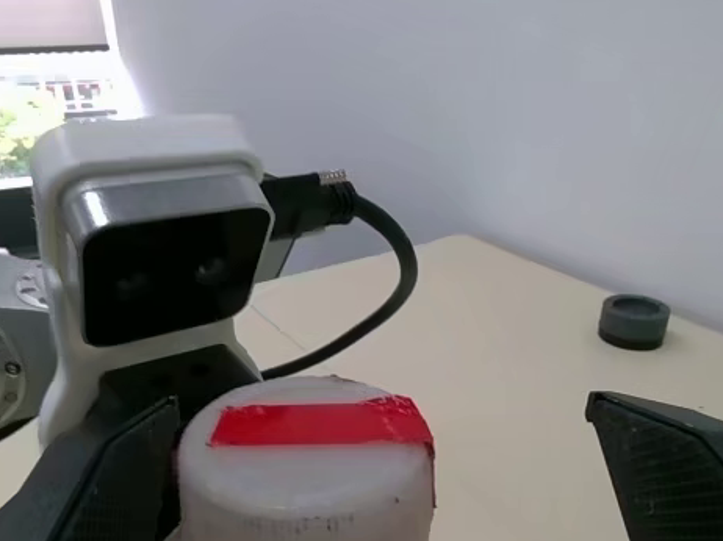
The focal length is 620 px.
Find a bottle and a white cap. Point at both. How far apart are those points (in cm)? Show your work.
Bottle: pixel (307, 451), depth ≈ 9.2 cm
White cap: pixel (304, 537), depth ≈ 8.3 cm
Offset across the image ≈ 1.0 cm
Depth offset = 9.2 - 8.3 = 0.9 cm
Straight-line distance = √(offset across the image² + depth offset²) = √(1.0² + 0.9²) = 1.3 cm
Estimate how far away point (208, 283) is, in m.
0.14
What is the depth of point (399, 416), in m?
0.10
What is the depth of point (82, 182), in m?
0.12
